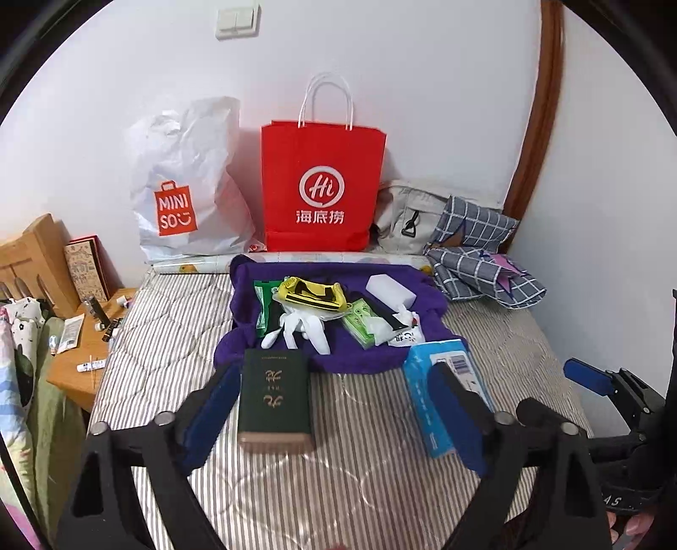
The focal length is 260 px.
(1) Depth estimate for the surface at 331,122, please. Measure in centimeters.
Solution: 47.5 centimeters
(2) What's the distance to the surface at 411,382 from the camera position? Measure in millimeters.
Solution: 343 millimeters
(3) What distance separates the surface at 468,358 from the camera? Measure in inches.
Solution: 13.2 inches
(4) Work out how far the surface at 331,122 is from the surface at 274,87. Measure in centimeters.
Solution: 14.9 centimeters
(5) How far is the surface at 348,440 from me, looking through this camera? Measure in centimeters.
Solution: 29.4 centimeters
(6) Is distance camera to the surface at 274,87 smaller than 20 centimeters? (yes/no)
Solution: no
